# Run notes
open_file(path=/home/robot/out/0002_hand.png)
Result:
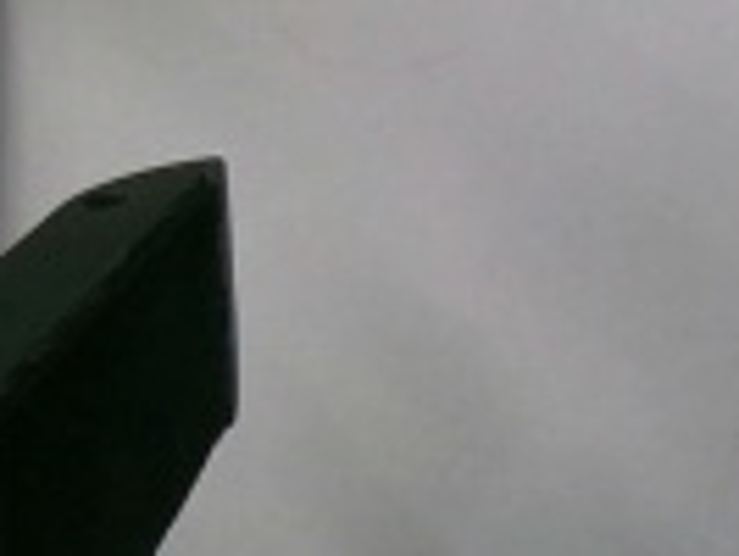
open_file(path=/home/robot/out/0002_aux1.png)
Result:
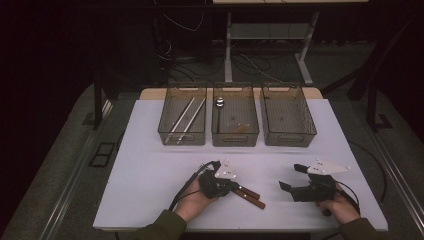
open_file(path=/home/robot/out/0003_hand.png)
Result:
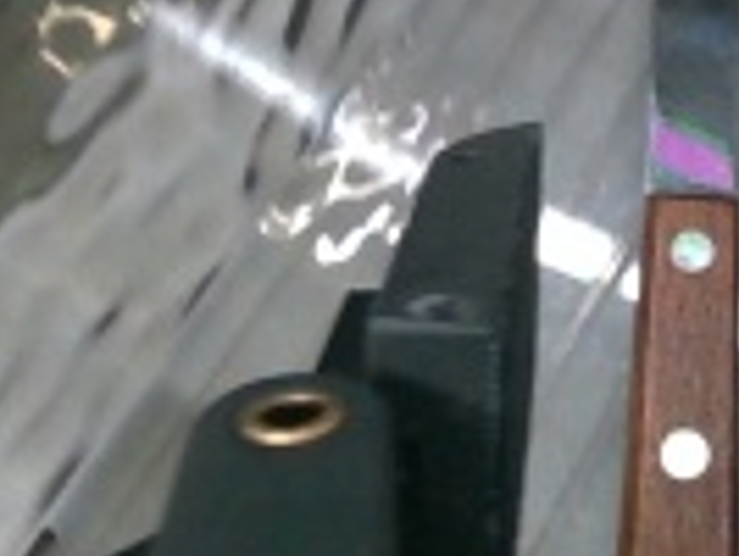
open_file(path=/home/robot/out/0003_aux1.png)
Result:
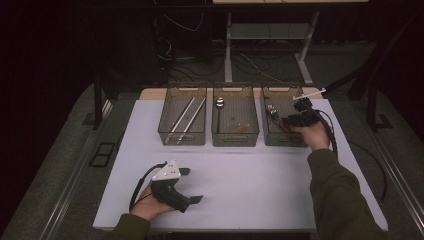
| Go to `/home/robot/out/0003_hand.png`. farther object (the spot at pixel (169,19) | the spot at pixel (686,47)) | The spot at pixel (686,47). |
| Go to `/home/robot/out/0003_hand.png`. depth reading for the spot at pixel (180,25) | 14.1 centimeters. |
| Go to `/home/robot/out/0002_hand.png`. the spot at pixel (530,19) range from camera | 17.6 centimeters. |
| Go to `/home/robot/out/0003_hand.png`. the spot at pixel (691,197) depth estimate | 15.7 centimeters. |
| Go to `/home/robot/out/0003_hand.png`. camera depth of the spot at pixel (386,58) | 18.7 centimeters. |
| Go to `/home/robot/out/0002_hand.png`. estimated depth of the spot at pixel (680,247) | 14.9 centimeters. |
